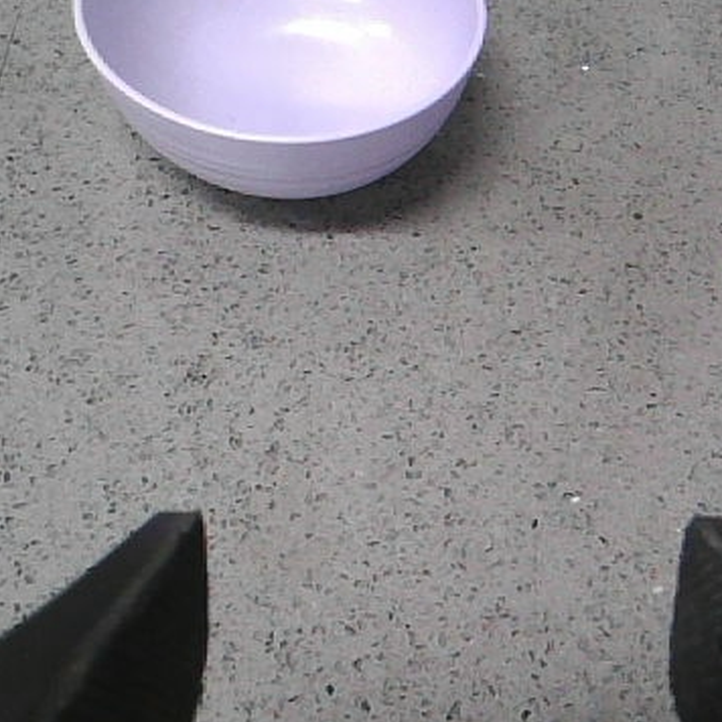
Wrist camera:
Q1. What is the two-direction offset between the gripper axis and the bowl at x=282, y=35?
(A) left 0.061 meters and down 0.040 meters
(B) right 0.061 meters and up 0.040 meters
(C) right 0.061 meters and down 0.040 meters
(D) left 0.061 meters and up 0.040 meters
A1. D

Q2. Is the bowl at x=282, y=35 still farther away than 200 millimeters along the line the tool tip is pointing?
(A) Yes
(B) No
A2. A

